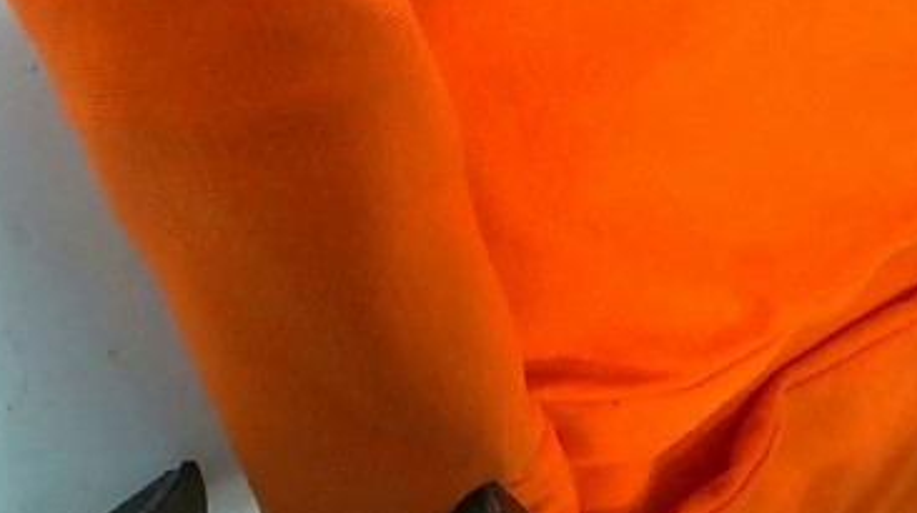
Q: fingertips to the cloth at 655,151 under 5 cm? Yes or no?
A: No.
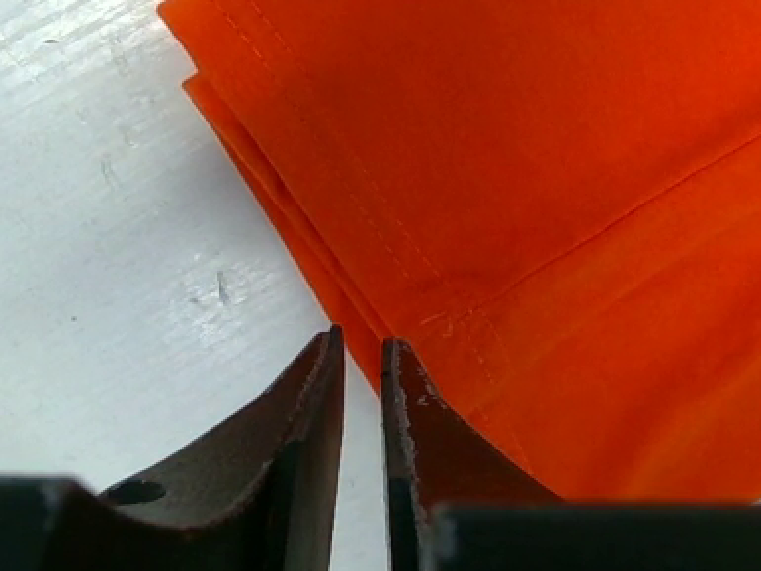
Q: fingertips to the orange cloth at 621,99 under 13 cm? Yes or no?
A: Yes.
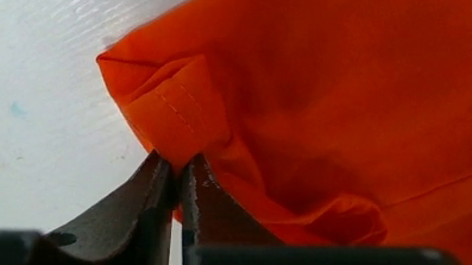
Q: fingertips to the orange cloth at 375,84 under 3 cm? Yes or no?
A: No.
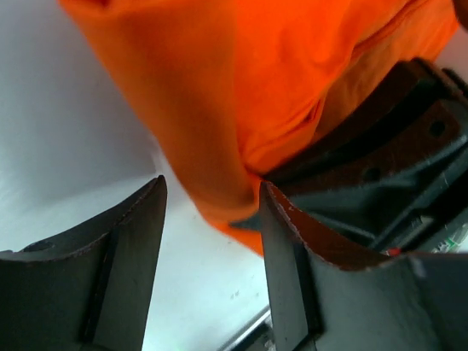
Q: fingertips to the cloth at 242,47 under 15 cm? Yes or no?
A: Yes.
